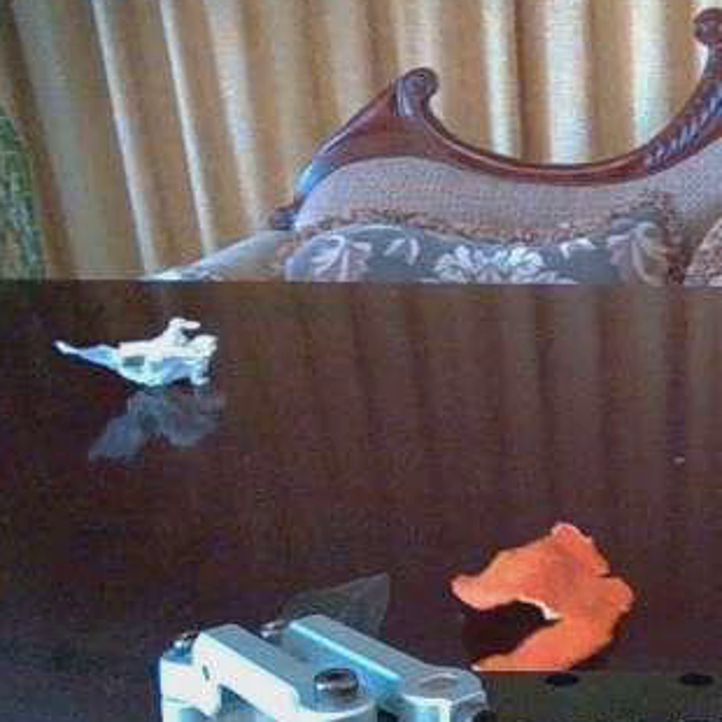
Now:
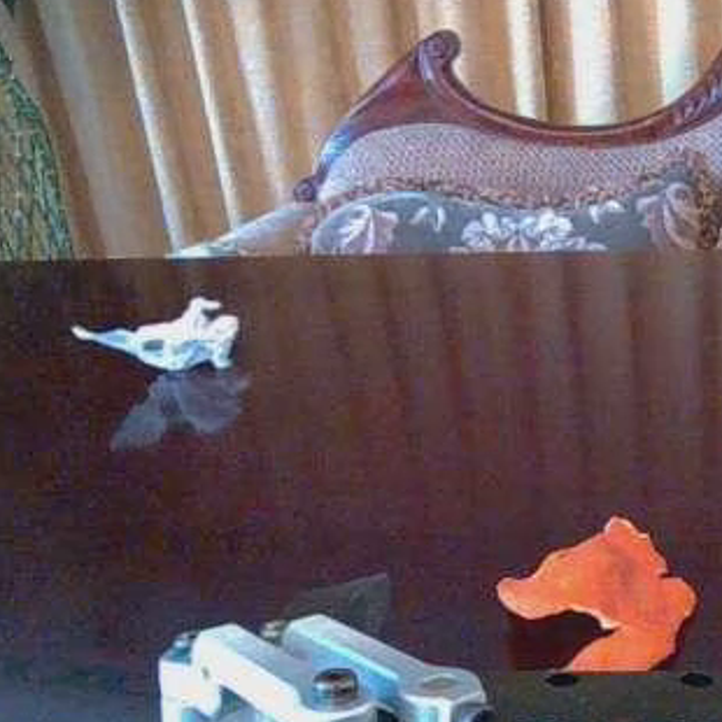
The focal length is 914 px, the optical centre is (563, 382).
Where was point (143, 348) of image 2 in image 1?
[124, 363]
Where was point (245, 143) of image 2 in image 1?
[222, 171]
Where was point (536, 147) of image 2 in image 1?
[510, 184]
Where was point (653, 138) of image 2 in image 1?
[623, 178]
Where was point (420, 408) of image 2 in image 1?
[386, 426]
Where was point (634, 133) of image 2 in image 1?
[605, 173]
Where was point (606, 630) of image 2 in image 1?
[550, 620]
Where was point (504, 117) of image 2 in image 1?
[479, 154]
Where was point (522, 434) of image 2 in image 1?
[482, 451]
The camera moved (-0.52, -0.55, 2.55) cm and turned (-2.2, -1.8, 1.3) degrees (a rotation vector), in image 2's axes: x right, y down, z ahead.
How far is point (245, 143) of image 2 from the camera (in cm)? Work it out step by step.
Same point in image 1: (222, 171)
Lens distortion: small
Corrected for the turn = (222, 171) rotated by (2.2, 1.8, -1.3) degrees = (246, 144)
Shift in x = 246 - 245 = 1 px, too small to triangulate
Depth ≈ 239.9 cm
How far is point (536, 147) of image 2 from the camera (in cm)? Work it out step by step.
Same point in image 1: (510, 184)
Lens distortion: small
Corrected for the turn = (510, 184) rotated by (2.2, 1.8, -1.3) degrees = (534, 148)
Shift in x = 534 - 536 = -2 px, too small to triangulate
Depth ≈ 169.2 cm
